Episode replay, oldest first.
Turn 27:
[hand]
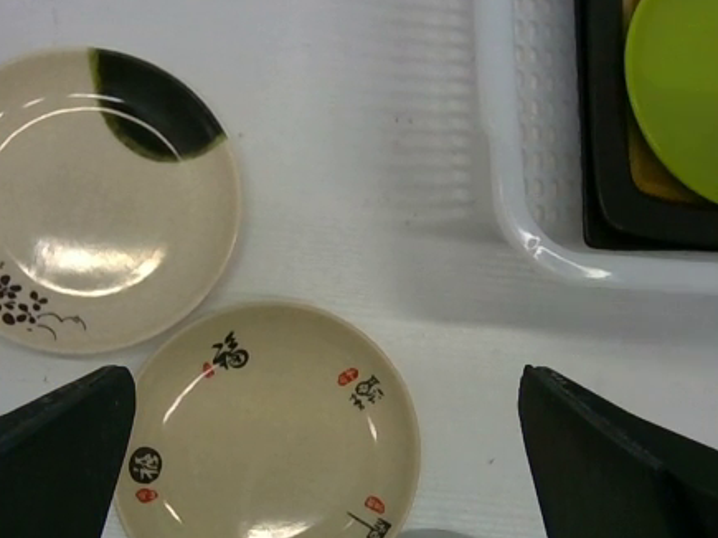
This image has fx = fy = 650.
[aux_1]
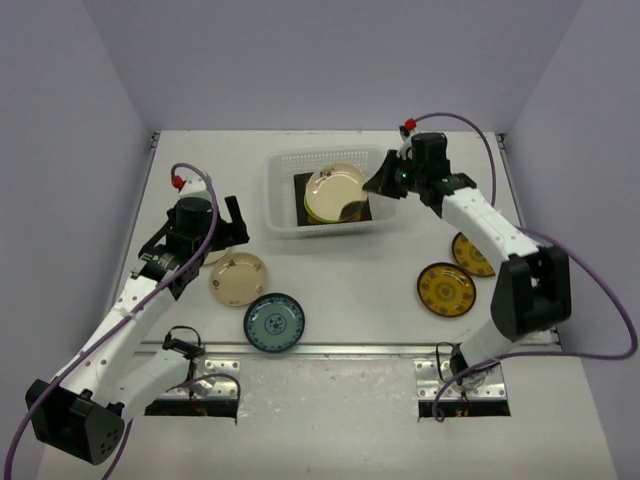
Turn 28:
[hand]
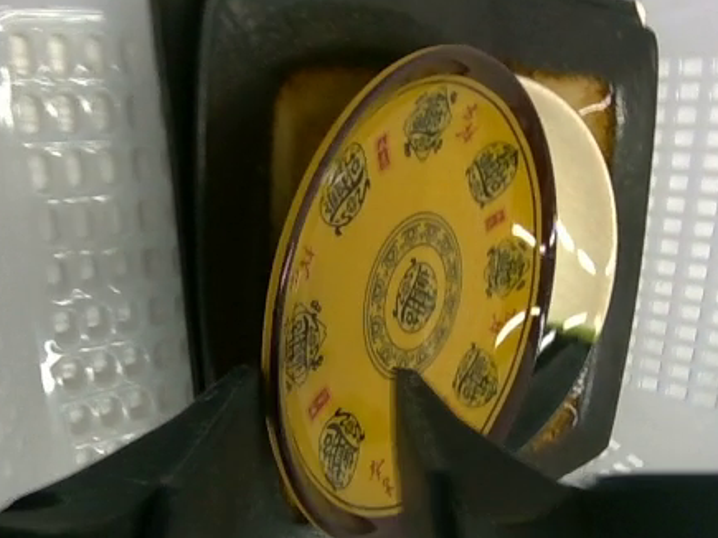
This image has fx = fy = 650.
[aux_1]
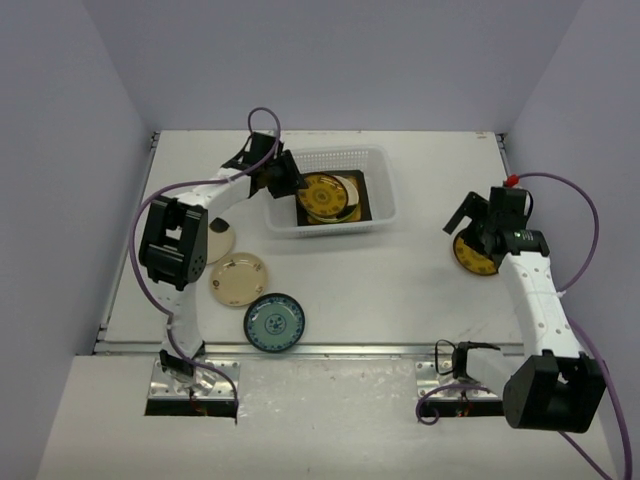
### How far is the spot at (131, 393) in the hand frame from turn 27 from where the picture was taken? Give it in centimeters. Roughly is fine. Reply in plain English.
It's about 15 centimeters away.

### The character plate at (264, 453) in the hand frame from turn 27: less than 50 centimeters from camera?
yes

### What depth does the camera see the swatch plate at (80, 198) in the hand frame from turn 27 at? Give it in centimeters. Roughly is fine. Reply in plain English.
32 centimeters or so.

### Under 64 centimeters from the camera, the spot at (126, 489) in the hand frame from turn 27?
yes

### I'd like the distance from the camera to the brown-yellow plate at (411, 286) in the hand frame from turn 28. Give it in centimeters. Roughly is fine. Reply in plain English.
Maybe 21 centimeters.

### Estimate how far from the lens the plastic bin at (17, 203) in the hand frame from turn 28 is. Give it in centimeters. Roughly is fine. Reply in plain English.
17 centimeters or so.

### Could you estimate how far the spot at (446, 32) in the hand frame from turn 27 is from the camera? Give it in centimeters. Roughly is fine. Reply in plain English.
That's 38 centimeters.

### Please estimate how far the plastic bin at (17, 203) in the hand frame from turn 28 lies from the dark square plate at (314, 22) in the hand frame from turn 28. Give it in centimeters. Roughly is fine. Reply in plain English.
About 9 centimeters, straight-line.

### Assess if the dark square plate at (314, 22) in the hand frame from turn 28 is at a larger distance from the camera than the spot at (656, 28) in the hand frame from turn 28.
no

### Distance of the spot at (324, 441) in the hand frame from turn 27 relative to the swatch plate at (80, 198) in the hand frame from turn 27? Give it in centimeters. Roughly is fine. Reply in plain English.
I'd say 17 centimeters.

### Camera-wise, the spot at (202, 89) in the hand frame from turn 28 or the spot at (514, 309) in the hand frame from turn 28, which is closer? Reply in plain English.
The spot at (202, 89) in the hand frame from turn 28 is the nearer one.

